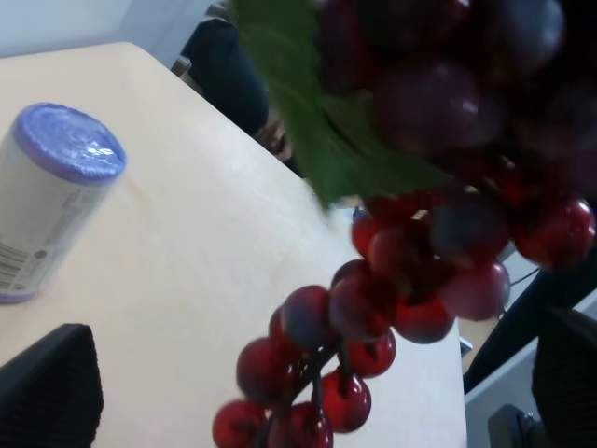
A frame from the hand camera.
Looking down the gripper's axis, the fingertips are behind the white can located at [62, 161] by 18.6 cm.
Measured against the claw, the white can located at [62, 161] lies left.
